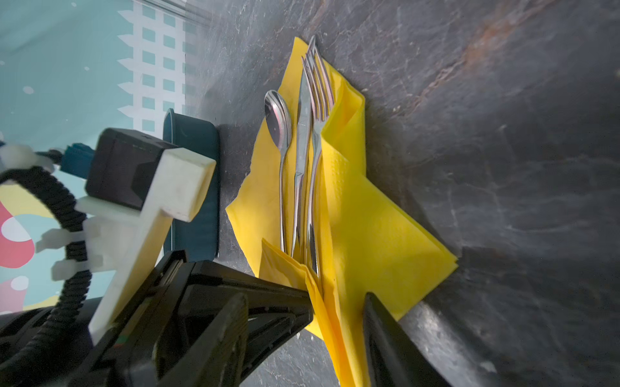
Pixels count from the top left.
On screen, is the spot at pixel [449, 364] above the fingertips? No
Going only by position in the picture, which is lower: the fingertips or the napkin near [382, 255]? The fingertips
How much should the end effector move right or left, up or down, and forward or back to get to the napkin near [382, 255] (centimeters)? Right by 3.7 cm / up by 1.6 cm / forward by 1.3 cm
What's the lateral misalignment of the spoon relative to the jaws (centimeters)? Left by 2.0 cm
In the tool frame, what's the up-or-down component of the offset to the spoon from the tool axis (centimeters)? Up by 5.9 cm
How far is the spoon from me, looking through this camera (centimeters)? 17.3 cm
